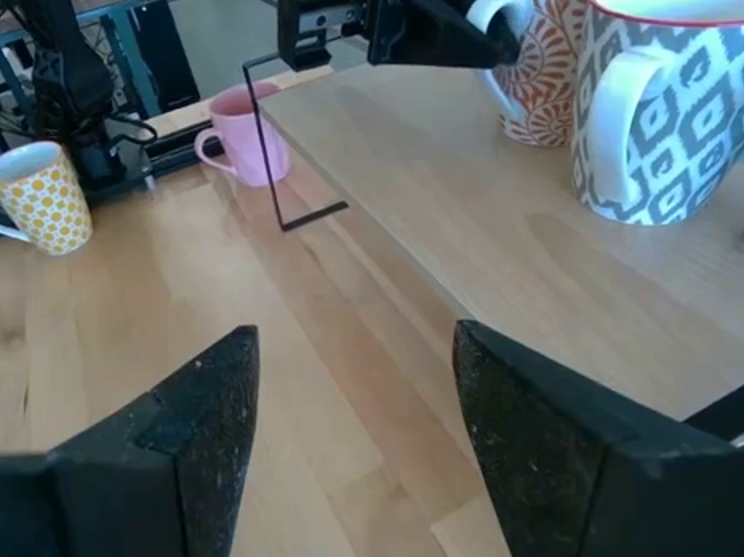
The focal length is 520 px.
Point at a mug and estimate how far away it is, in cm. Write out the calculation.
Location: (31, 178)
Edges: (9, 152), (42, 249)
Apparent span = √((42 - 9)² + (249 - 152)²) = 102 px
Actual span ≈ 11.2 cm
Distance from the camera = focal length · actual span / apparent span = 520 · 11.2 / 102 = 57.1 cm
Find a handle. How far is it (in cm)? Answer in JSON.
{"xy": [639, 71], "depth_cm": 22.1}
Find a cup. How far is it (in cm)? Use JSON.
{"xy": [692, 44], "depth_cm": 21.4}
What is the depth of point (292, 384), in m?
0.41
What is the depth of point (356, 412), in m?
0.39
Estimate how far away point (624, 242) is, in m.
0.27
